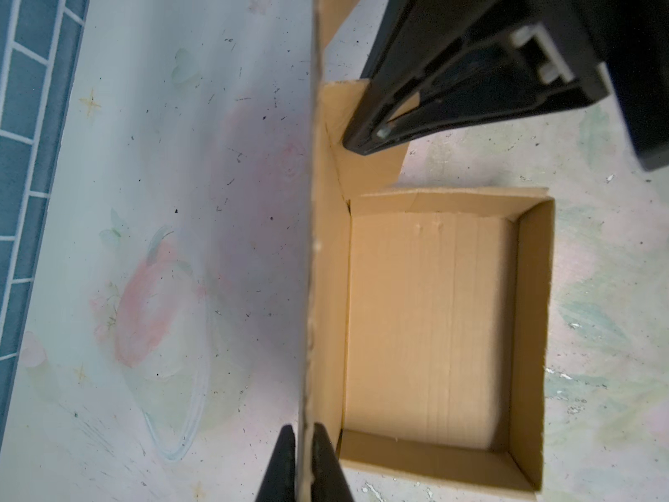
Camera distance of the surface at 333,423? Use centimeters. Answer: 19.0 centimeters
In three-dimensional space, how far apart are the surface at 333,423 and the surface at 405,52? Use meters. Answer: 0.196 meters
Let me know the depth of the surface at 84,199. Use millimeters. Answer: 333 millimeters
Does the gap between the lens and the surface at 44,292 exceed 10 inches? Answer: yes
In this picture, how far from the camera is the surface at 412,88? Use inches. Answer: 3.9 inches
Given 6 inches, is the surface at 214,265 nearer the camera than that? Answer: no
